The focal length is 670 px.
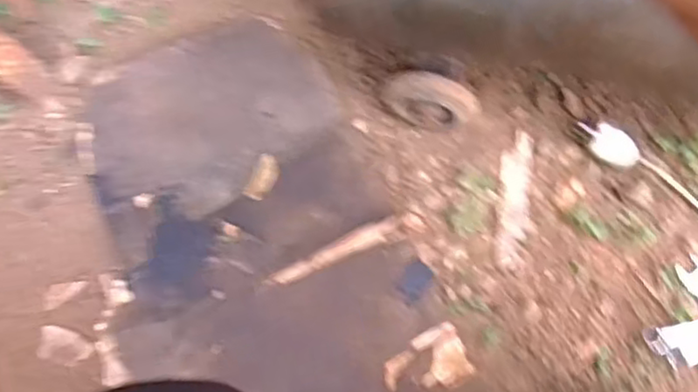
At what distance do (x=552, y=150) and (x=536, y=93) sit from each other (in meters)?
0.063

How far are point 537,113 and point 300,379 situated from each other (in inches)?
13.95

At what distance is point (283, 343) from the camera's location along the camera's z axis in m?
0.654

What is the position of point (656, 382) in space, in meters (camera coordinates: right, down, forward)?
(0.288, 0.176, 0.607)

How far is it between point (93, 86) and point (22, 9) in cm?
12.5

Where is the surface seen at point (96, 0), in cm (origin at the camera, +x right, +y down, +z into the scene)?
(-27.0, -21.2, 74.6)

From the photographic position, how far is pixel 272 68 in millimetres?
719

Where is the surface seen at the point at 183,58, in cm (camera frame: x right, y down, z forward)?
(-17.4, -14.6, 72.6)

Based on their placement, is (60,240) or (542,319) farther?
(60,240)

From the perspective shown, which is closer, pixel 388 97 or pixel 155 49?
pixel 388 97

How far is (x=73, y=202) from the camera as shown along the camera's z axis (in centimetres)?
71.5

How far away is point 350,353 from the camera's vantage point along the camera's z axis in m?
0.649

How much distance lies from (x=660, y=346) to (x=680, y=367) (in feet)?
0.083

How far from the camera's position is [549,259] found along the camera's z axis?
0.650 metres

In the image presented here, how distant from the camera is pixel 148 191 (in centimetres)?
69.5

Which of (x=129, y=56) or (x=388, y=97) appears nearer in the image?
(x=388, y=97)

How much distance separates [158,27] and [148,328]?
12.36 inches

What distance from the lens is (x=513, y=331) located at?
2.112 feet

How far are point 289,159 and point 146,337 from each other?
21.6 cm

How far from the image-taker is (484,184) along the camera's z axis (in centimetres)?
67.1

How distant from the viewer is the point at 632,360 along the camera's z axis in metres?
0.617
